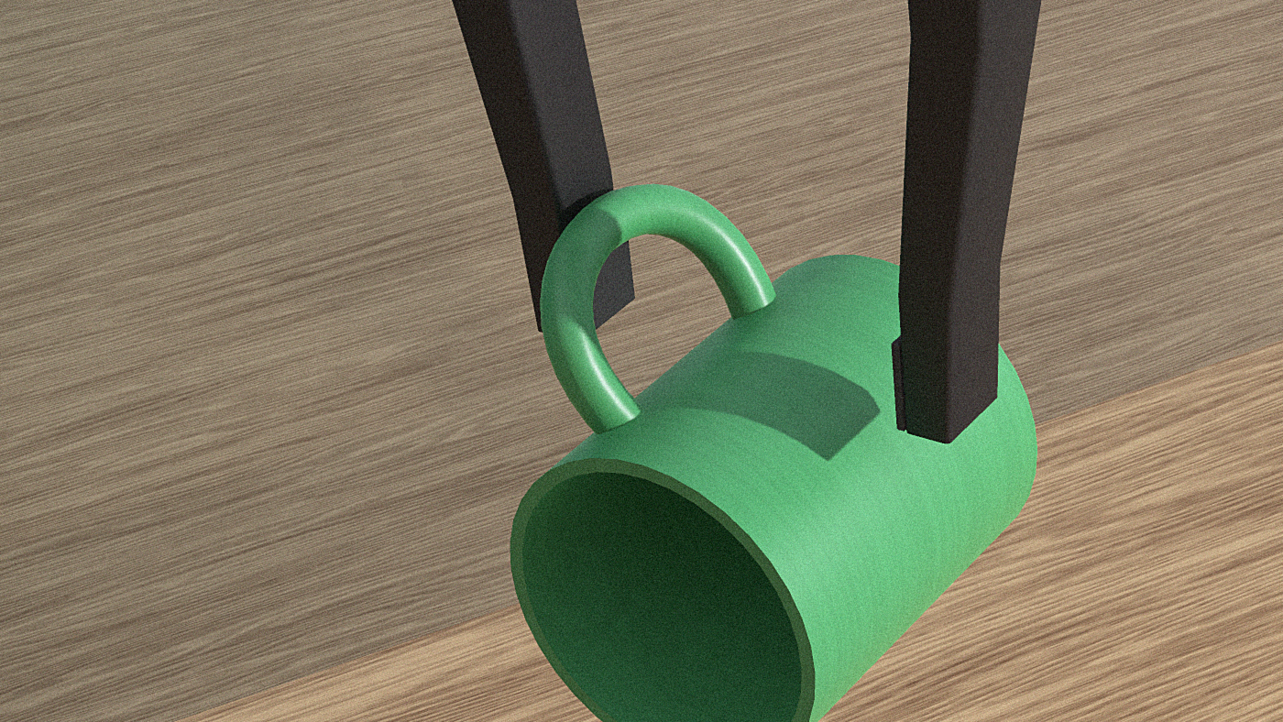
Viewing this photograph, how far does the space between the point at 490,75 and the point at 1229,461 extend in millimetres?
595

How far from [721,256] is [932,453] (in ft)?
0.192

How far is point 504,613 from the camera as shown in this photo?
1.075 metres

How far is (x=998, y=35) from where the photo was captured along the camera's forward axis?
53.4cm

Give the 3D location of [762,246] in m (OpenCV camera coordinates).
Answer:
(0.105, -0.099, 2.765)

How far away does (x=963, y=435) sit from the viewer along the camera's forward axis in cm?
61.7

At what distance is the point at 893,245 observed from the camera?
2.753 meters

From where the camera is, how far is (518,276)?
2740mm

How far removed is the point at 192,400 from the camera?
2566 mm

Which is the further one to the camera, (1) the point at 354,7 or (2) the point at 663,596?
(1) the point at 354,7

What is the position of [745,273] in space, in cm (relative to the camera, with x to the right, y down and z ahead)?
(2.1, -1.7, 63.0)

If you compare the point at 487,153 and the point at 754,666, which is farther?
the point at 487,153

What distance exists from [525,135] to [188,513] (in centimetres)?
183.2

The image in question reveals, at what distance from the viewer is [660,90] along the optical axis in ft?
10.163

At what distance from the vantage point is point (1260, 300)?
8.587ft

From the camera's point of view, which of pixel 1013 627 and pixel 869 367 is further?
pixel 1013 627

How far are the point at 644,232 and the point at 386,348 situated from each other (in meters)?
2.024
